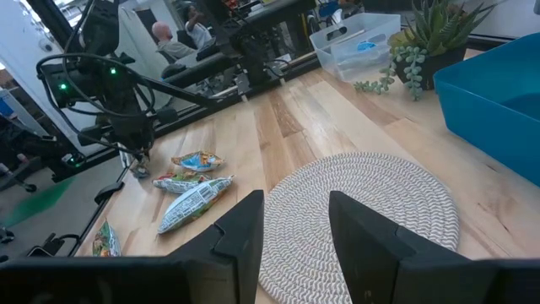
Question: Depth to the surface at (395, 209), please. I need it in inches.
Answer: 9.9in, roughly.

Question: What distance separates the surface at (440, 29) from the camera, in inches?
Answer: Around 13.9in.

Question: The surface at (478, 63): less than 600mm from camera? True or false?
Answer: True

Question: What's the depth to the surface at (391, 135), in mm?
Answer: 359mm from the camera.

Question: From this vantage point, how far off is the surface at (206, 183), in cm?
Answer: 38.6cm or so.

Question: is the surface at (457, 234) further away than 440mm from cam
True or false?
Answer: False

